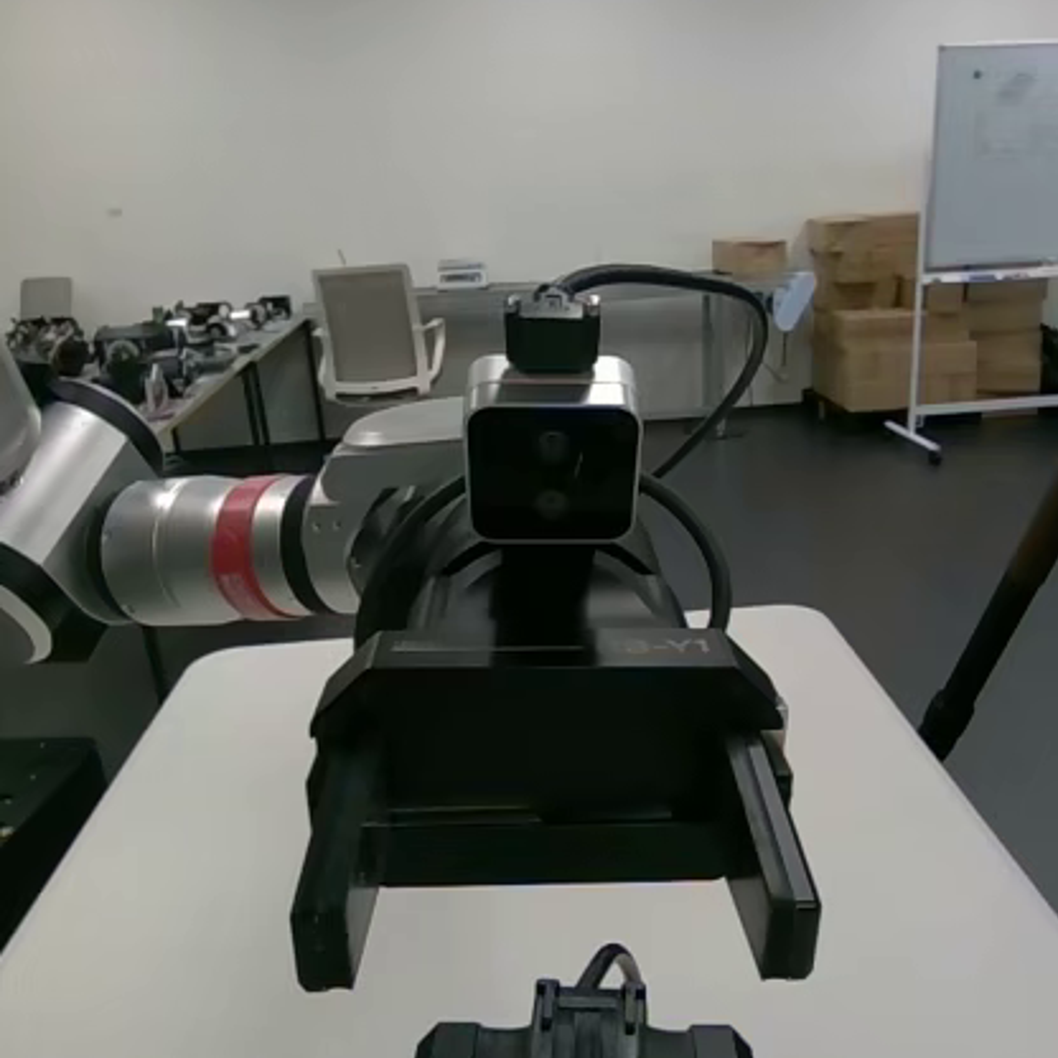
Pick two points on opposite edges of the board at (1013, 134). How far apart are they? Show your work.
Physical size ≈ 85.8 cm
Opposite edges: (1011, 43), (1018, 264)
Size in the image = √((1018 - 1011)² + (264 - 43)²) = 221 px
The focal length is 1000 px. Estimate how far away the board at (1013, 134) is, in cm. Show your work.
Distance from the camera = focal length · physical size / size in the image = 1000 · 85.8 / 221 = 388.2 cm
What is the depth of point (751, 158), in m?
4.776
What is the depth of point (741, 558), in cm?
341.6
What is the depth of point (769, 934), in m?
0.207
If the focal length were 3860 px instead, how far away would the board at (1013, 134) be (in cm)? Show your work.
Distance from the camera = focal length · physical size / size in the image = 3860 · 85.8 / 221 = 1498.6 cm
